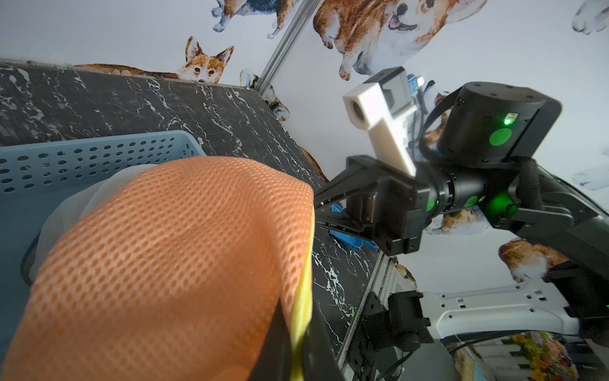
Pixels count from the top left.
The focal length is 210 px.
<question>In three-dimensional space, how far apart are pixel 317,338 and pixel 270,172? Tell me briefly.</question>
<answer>approx 8.8 centimetres</answer>
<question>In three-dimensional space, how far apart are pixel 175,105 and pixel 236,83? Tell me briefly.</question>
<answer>approx 30.6 centimetres</answer>
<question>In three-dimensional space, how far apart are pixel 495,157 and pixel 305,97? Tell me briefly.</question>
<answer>approx 65.1 centimetres</answer>
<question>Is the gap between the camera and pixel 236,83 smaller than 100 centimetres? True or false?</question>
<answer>True.</answer>
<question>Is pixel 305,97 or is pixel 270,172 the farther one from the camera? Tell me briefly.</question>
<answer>My answer is pixel 305,97.</answer>
